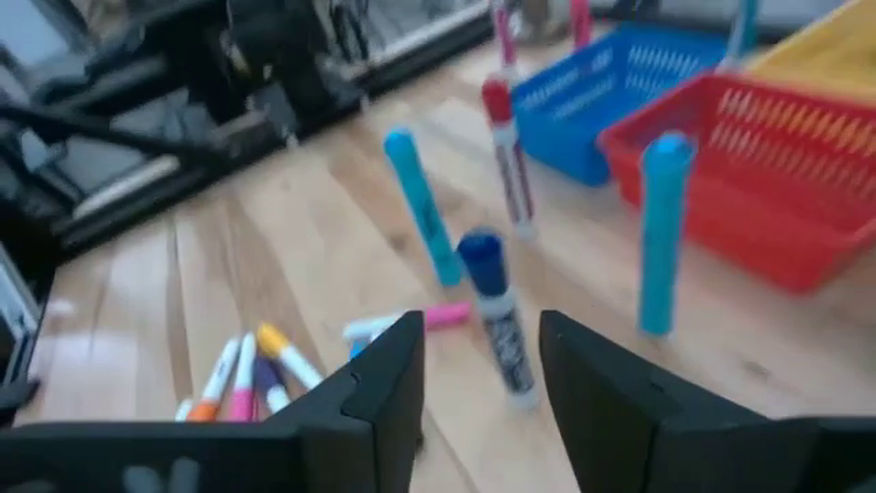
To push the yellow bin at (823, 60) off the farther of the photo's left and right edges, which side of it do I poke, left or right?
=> Right.
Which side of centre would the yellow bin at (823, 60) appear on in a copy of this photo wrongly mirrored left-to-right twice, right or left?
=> Right.
